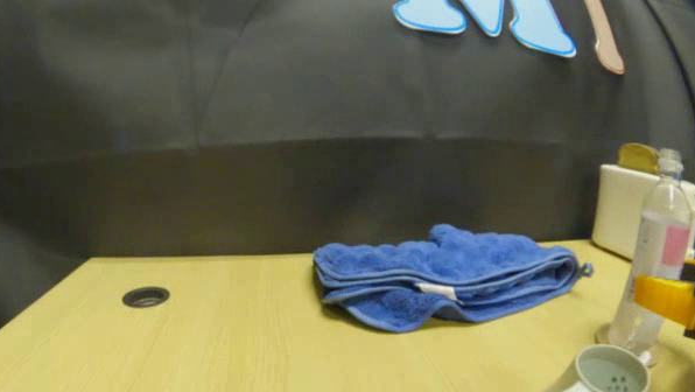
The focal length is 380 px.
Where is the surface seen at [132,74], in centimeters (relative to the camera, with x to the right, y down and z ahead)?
(-27.3, -20.0, 42.2)

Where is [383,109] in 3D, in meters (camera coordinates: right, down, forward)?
(0.057, -0.141, 0.529)

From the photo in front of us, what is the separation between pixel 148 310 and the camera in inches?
13.48

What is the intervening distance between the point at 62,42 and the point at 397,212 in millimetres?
561

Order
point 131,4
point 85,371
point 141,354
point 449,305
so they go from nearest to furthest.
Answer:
1. point 85,371
2. point 141,354
3. point 449,305
4. point 131,4

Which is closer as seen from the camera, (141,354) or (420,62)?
(141,354)

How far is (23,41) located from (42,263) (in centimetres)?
41.1

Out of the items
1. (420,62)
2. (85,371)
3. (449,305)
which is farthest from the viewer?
(420,62)

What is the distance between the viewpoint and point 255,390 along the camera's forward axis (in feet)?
0.779

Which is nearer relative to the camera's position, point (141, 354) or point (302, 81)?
point (141, 354)

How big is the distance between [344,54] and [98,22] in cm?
35.0

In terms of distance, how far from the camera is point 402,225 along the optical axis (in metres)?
0.567

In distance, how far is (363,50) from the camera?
20.18 inches

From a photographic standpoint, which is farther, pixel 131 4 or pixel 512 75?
pixel 512 75

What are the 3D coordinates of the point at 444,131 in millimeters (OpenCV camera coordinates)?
(153, -111, 553)

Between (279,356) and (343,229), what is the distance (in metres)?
0.284

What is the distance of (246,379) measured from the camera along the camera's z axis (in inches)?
9.80

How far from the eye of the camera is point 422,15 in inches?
20.67

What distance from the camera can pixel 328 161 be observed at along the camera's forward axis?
0.524 m

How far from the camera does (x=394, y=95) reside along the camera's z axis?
1.739 ft

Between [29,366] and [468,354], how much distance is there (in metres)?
0.391

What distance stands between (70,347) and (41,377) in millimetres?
57

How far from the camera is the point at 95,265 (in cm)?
45.4
